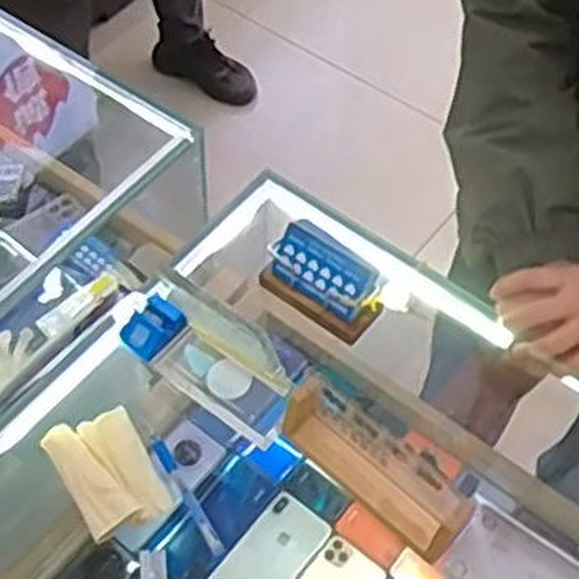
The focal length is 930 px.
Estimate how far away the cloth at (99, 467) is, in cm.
76.3
